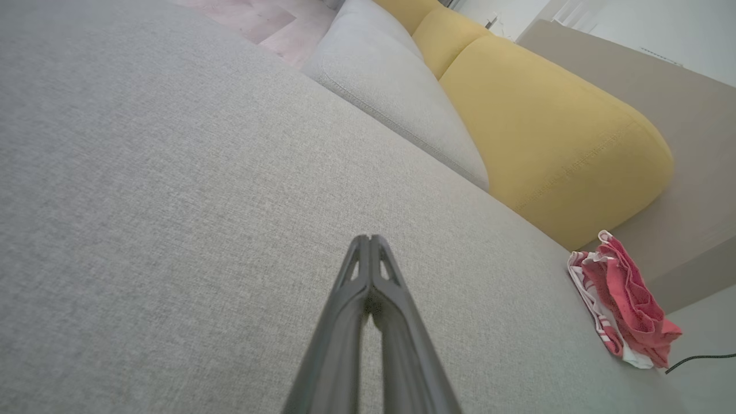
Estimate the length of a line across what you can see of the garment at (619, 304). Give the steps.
Physical span ≈ 22.5 cm
Edges: (584, 251), (663, 368)
Span in pixels = √((663 − 584)² + (368 − 251)²) = 141 px
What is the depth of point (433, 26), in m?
2.02
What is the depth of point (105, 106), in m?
0.18
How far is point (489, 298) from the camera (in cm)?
27.8
